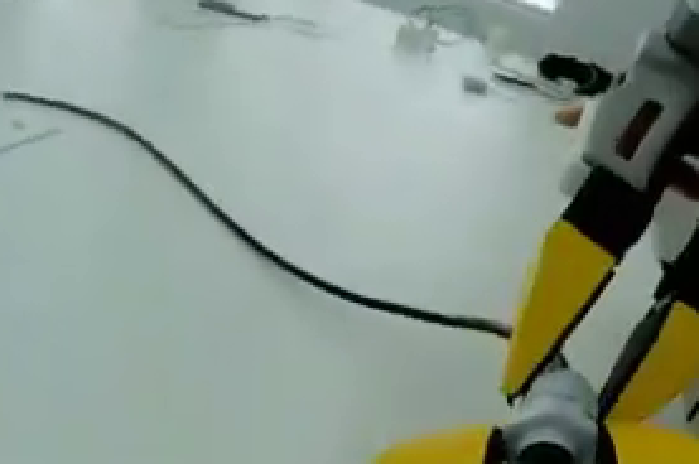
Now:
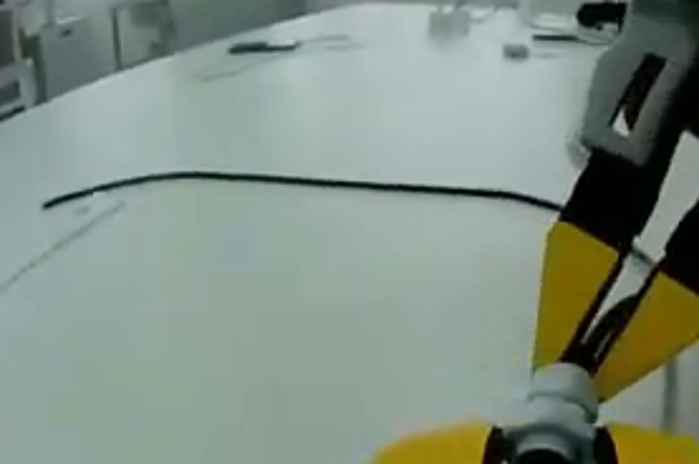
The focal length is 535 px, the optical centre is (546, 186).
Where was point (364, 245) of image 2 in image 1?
[294, 245]
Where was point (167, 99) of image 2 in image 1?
[128, 34]
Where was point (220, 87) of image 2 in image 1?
[182, 37]
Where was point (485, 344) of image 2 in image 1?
[402, 377]
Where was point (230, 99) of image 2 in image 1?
[189, 53]
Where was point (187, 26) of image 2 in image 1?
out of view
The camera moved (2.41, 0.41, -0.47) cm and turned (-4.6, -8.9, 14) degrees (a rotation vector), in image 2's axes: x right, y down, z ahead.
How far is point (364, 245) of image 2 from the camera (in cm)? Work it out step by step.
In image 1: (294, 245)
Lens distortion: too large to triangulate
Depth ≈ 38.4 cm
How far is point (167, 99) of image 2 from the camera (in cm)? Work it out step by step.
In image 1: (128, 34)
Lens distortion: too large to triangulate
Depth ≈ 70.3 cm
